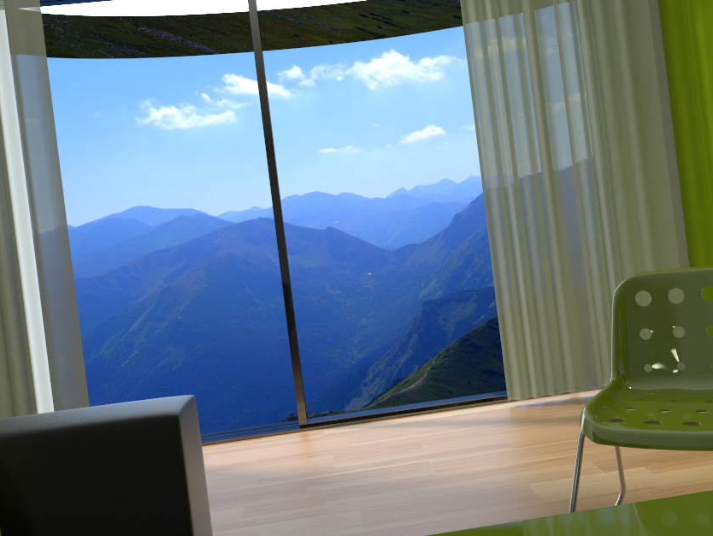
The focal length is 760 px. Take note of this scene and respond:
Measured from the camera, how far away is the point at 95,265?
9575mm

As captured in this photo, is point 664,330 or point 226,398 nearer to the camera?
point 664,330

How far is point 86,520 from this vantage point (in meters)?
1.71

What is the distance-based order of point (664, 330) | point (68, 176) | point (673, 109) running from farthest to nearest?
1. point (68, 176)
2. point (673, 109)
3. point (664, 330)

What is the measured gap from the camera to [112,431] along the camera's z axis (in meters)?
1.70

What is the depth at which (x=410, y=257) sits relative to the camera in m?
10.2

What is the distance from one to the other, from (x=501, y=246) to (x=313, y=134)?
660 centimetres

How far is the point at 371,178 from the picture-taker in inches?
403

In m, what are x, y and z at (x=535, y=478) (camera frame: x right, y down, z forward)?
(0.67, 0.78, 2.83)

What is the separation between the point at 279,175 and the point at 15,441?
28.4 ft

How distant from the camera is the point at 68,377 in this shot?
3.87 meters

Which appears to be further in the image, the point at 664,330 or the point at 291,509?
the point at 291,509

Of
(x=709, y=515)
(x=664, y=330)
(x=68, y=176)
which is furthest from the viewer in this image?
(x=68, y=176)

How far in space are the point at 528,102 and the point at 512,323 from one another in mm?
1176

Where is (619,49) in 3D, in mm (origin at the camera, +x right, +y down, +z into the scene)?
(1415, -1175, 3995)

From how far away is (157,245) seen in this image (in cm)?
988

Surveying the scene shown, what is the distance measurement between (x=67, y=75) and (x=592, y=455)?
27.9ft

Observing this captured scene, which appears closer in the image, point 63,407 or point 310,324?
point 63,407

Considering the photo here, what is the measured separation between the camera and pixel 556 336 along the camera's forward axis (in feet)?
13.2

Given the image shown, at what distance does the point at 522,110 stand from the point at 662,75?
0.88 metres

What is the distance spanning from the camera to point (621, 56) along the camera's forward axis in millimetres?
3992

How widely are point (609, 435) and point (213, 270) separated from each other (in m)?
8.57

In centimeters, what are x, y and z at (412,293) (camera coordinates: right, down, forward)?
(76, 34, 1026)
